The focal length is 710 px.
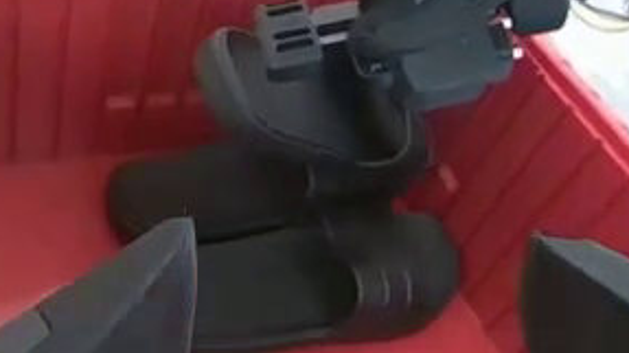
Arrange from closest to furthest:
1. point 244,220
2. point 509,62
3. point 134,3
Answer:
point 509,62 → point 134,3 → point 244,220

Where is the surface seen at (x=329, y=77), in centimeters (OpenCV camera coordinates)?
(0.9, -6.3, 45.1)

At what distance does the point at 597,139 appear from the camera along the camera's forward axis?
1.522ft

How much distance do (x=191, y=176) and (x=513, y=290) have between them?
0.259 meters

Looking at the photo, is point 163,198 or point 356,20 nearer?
point 356,20

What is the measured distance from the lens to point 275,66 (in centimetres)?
40.3

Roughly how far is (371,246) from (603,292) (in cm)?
44.1

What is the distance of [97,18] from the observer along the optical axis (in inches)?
18.17

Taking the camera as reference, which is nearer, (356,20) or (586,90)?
(356,20)

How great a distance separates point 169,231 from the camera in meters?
0.100

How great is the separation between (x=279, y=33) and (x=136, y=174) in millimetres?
192

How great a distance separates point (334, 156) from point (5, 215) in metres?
0.244

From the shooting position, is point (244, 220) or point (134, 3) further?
point (244, 220)

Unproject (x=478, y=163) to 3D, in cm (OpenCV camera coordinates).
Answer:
(12.7, -1.1, 56.0)

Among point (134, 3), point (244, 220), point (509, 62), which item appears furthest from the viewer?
point (244, 220)

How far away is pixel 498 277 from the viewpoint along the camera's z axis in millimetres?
554

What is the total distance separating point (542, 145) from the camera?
504mm

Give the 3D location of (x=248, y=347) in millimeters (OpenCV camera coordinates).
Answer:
(-45, 115, 492)

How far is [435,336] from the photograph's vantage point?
56.1 cm

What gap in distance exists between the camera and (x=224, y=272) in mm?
513

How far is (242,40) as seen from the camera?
0.419 m

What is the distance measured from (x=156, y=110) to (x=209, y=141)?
66 millimetres

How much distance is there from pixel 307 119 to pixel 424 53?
9.6 cm
